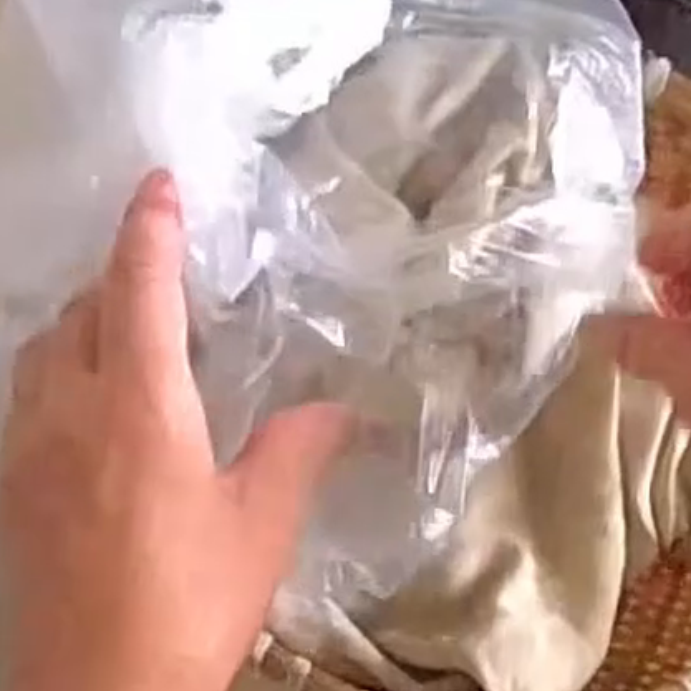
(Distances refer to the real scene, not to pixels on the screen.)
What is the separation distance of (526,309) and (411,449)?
0.219 feet

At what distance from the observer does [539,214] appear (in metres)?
0.417

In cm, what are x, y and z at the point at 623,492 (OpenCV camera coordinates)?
(10.8, 5.7, 45.3)

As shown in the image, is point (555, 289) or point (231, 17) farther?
point (555, 289)

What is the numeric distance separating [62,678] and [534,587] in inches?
7.92

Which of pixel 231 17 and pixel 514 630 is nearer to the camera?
pixel 231 17

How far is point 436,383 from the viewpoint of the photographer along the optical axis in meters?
0.425

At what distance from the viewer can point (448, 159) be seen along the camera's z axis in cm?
44.1

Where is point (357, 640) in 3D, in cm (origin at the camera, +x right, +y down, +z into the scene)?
(0.4, 10.9, 43.5)

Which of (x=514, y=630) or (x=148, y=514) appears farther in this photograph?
(x=514, y=630)

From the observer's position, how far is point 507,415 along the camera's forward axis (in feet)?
1.441

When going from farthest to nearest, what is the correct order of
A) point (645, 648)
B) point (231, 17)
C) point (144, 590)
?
point (645, 648) → point (231, 17) → point (144, 590)

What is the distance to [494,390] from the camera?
437mm

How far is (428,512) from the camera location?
41.6 centimetres

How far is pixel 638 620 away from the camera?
0.494 m

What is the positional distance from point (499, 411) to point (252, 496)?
0.128 meters

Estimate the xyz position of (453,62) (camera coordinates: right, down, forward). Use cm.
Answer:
(4.1, -10.5, 45.6)

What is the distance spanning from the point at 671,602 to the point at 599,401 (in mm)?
106

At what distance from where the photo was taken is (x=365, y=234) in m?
0.437

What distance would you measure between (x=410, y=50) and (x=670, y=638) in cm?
25.6

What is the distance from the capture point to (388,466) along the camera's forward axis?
424 millimetres

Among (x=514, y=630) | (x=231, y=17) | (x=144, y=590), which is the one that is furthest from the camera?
(x=514, y=630)

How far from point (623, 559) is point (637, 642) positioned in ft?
0.175
